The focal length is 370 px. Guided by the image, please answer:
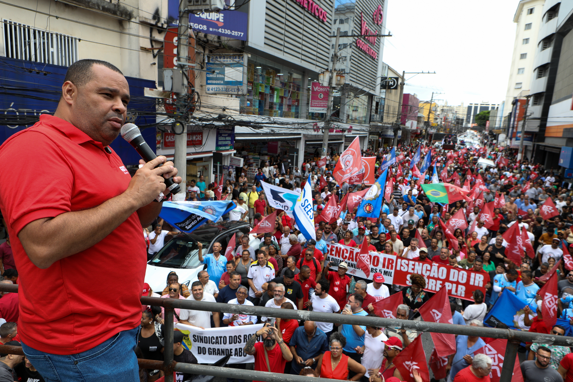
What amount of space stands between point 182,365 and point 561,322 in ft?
22.4

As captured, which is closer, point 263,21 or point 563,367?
point 563,367

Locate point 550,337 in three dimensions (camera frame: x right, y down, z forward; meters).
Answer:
(1.25, 0.70, 1.77)

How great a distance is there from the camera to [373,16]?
4138 cm

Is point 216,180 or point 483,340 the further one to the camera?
point 216,180

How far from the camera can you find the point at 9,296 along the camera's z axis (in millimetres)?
5297

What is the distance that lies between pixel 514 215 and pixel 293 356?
11754 mm

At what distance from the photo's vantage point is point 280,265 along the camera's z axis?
841cm

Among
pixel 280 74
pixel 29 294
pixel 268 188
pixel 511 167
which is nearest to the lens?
pixel 29 294

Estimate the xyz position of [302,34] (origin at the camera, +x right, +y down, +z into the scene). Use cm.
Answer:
(109, -1083, 2577)

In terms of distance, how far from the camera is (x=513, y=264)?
816cm

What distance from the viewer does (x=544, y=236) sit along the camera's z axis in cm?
1079

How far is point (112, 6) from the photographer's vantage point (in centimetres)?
1213

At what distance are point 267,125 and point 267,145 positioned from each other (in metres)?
6.67

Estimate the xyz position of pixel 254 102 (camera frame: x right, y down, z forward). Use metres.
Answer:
(-1.90, -5.23, 22.03)

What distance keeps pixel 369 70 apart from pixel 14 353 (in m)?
44.5

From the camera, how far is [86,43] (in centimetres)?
1189

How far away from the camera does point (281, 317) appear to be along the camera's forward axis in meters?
1.88

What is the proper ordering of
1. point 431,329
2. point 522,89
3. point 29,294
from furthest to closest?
point 522,89 > point 431,329 > point 29,294

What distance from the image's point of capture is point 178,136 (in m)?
11.2

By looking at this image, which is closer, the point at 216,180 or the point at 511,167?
the point at 216,180

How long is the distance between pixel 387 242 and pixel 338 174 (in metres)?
5.41

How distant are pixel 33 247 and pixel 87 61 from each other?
73 cm
